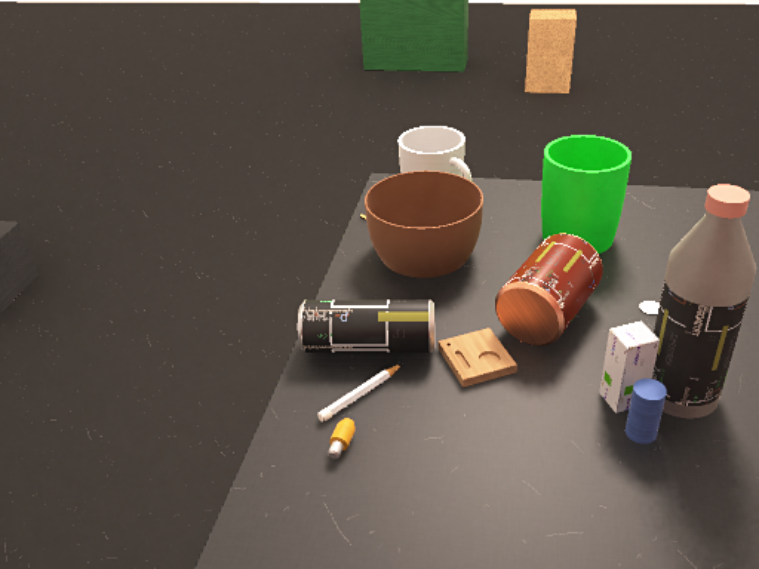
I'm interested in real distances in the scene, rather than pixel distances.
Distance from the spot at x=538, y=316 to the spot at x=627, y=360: 111 millimetres
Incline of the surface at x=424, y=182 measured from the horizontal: 88°
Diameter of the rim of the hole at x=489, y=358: 21 millimetres
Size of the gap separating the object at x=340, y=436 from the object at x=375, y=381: 16 millimetres
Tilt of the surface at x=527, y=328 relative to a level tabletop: 90°
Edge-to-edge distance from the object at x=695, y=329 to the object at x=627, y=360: 5 millimetres
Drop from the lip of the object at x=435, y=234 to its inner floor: 70 millimetres
